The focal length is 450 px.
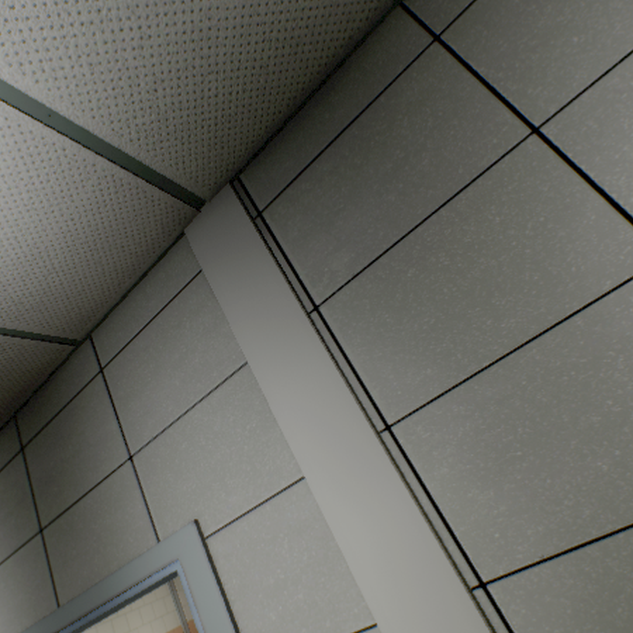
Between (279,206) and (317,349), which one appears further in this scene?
(279,206)

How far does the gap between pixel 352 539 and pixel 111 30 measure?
1.63 m

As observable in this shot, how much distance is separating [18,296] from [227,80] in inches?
47.0

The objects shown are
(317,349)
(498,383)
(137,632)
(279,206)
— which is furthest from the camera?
(137,632)

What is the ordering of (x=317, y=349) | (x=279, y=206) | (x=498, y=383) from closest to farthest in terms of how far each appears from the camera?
(x=498, y=383) < (x=317, y=349) < (x=279, y=206)

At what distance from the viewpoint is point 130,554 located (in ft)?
5.99

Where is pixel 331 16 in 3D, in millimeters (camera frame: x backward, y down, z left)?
(-1590, -967, -35)

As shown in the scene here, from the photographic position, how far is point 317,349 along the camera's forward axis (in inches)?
61.2

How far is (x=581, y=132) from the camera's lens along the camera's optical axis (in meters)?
1.35

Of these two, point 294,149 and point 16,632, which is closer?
point 294,149

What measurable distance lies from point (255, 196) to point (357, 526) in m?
1.30

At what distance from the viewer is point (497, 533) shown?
4.01ft

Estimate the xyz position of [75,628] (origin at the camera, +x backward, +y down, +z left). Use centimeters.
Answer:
(-190, 149, 115)

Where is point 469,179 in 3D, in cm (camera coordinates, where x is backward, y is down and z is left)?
(-147, -40, -45)

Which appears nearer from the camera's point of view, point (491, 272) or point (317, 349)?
point (491, 272)

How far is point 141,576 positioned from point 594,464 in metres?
1.70

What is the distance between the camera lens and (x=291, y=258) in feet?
5.64

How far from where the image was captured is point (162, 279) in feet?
6.70

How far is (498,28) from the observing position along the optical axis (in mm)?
1520

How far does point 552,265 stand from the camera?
131cm

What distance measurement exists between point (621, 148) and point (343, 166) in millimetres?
792

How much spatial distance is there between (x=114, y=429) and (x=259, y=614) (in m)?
1.06

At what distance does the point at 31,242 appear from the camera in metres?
1.63
